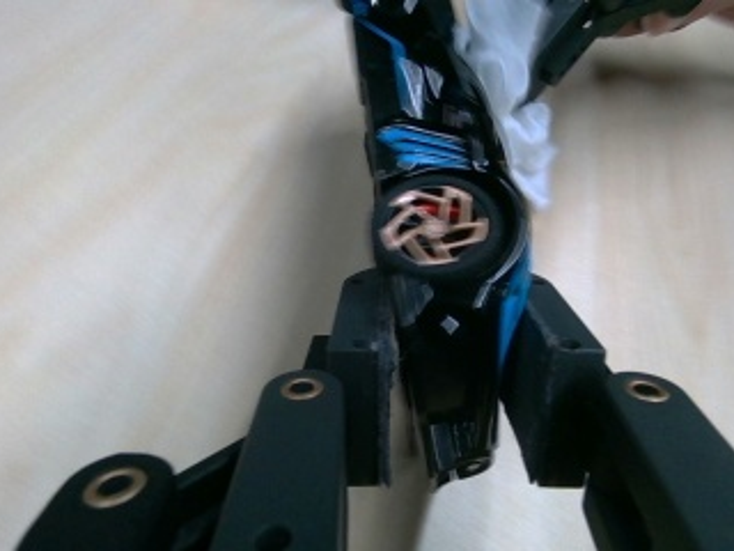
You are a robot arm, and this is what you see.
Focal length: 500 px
Q: From this vantage point, how far off is point column 60, row 132?
A: 17.1 cm
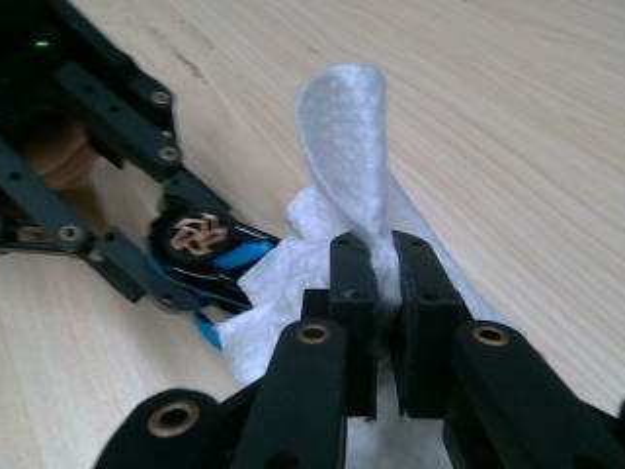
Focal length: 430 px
Q: From this vantage point, how far off is point column 598, row 362?
A: 16.4 cm
